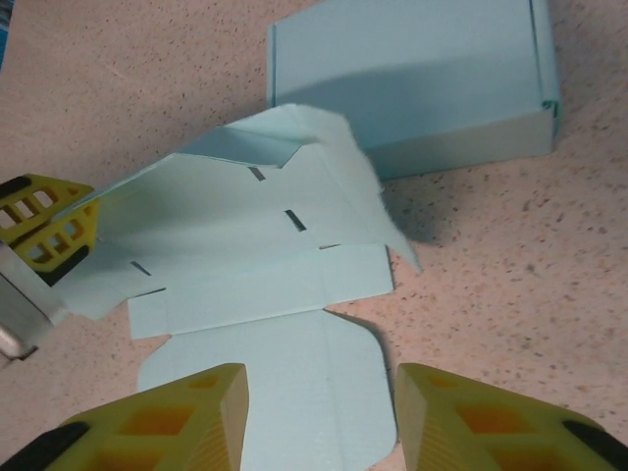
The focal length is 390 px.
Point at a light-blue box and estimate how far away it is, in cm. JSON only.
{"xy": [444, 83], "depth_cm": 18.4}
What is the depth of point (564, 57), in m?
0.196
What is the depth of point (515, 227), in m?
0.197
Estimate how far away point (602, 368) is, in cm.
17.1
